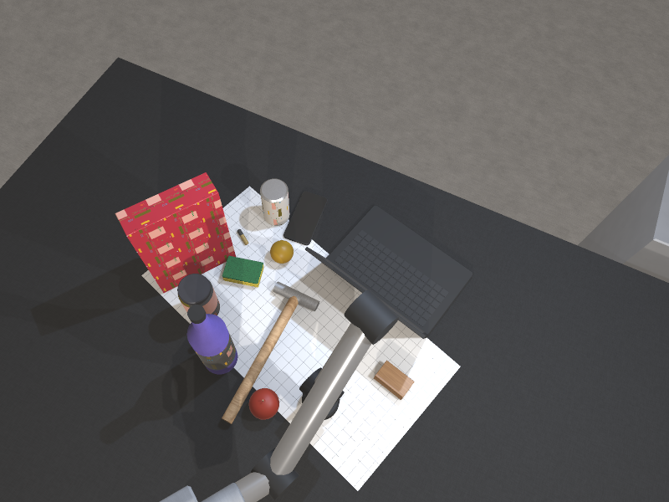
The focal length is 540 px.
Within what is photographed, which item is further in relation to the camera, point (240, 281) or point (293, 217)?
point (293, 217)

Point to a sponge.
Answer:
(242, 271)

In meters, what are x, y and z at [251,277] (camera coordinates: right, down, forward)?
(-0.196, 0.062, 1.271)

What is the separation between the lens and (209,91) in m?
2.627

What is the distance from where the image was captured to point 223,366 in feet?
3.773

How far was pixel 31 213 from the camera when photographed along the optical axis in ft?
4.423

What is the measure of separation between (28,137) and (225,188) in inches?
61.96

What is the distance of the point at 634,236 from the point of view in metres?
1.539

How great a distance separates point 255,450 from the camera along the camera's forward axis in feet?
3.707

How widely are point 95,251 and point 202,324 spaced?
0.509 metres

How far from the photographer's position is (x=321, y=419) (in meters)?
0.935

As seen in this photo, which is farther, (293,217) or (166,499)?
(293,217)

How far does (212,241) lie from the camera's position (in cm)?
119.9

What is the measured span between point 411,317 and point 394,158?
1377 millimetres

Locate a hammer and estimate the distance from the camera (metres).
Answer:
(268, 345), 1.203 metres

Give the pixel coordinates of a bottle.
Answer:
(211, 340)

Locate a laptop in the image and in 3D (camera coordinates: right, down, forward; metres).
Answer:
(398, 269), at (0.156, 0.046, 1.312)

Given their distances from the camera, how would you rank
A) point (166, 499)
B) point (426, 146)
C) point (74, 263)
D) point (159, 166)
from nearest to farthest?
point (166, 499) → point (74, 263) → point (159, 166) → point (426, 146)

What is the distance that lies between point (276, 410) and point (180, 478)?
23.5cm

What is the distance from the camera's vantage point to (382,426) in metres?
1.163

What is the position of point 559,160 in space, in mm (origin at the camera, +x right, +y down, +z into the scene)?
(1062, -428, 2543)
